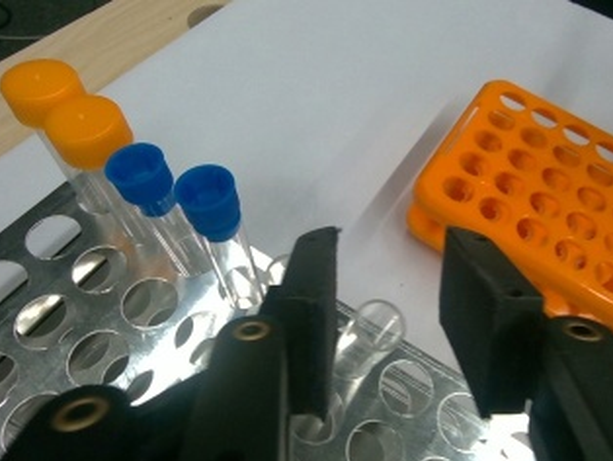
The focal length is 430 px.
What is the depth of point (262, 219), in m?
0.26
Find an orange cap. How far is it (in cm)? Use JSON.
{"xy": [40, 83], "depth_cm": 12.4}
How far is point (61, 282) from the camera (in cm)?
14.9
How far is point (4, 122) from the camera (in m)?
0.29
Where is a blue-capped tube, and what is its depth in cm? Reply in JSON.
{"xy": [205, 184], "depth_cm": 11.6}
